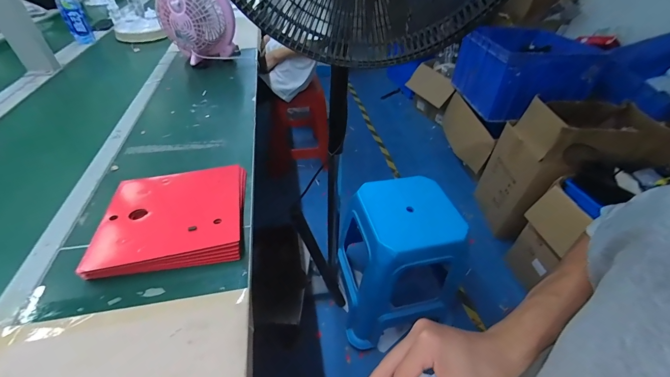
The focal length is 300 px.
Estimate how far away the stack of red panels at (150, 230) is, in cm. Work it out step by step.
Opposite edges: (78, 265), (242, 244)
Actual size ≈ 28.8 cm
Size in pixels = √((242 - 78)² + (265 - 244)²) = 165 px
Distance = focal length · actual size / size in pixels = 300 · 28.8 / 165 = 52.4 cm
